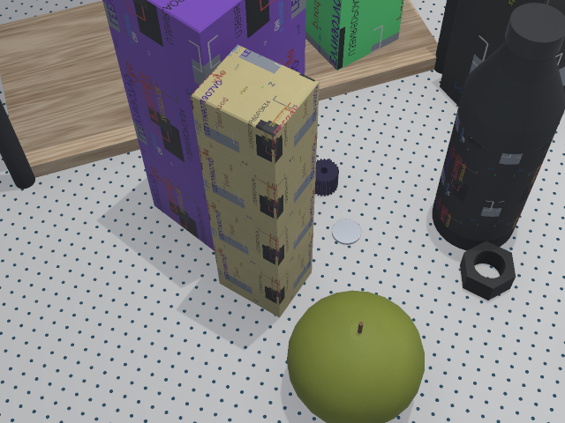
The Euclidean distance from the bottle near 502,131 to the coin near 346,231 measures 15.1 cm.
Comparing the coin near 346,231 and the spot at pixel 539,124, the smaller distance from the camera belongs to the spot at pixel 539,124.
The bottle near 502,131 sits 45.9 cm from the camera.
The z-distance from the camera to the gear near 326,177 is 58.0 cm.
